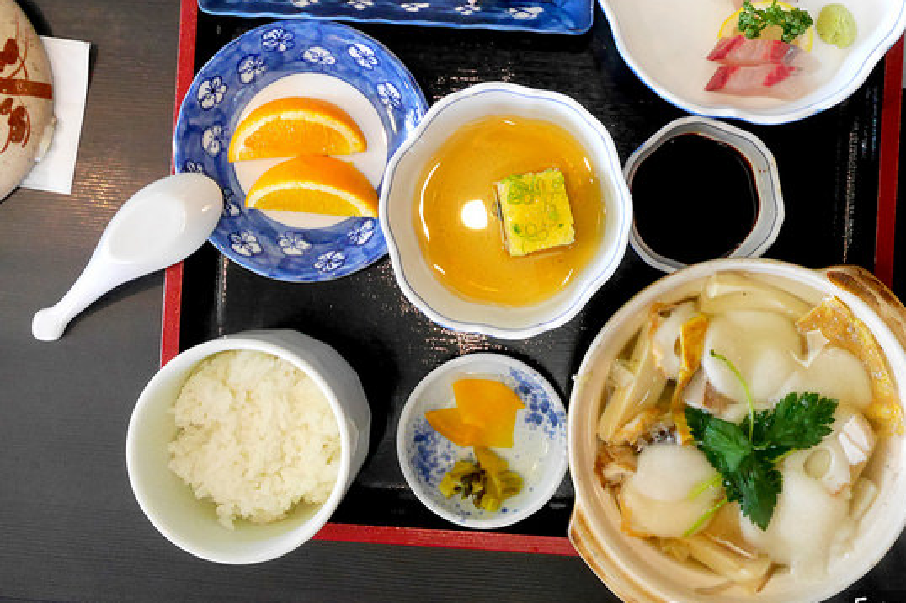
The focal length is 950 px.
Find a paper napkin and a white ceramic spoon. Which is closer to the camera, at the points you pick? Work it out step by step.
Paper napkin: at (64, 115), depth ≈ 59.6 cm
White ceramic spoon: at (140, 243), depth ≈ 53.0 cm
Depths: 53.0 < 59.6
Closer to the camera: white ceramic spoon
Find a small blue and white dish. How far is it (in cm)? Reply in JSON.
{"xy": [295, 74], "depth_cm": 57.6}
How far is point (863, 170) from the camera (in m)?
0.570
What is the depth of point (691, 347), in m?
0.478
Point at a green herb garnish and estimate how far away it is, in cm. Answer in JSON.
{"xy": [760, 445], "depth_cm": 47.2}
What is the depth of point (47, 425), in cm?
60.6
